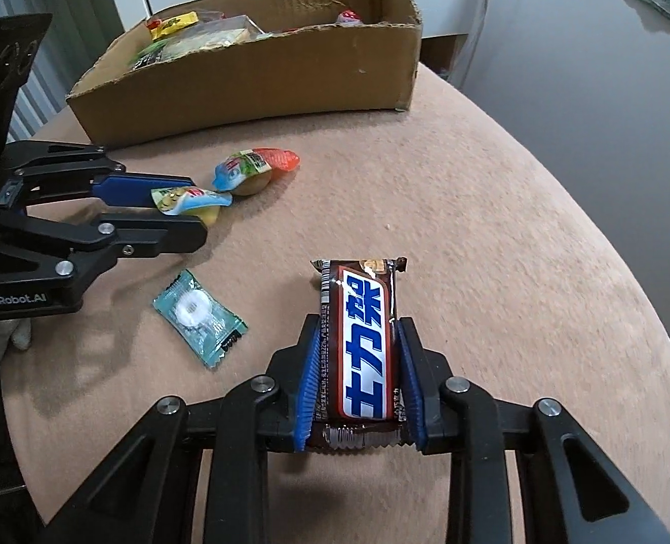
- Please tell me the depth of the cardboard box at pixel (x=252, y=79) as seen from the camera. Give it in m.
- Roughly 0.154 m.
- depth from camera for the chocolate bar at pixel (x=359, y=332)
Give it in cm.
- I'd say 10.7 cm.
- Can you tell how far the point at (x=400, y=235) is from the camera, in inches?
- The depth is 5.8 in.
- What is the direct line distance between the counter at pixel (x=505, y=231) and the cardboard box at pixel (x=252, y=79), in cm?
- Close to 16.7 cm.
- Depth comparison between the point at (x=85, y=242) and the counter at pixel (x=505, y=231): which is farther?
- That's the counter at pixel (x=505, y=231).
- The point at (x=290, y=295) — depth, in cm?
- Estimated at 13.8 cm.
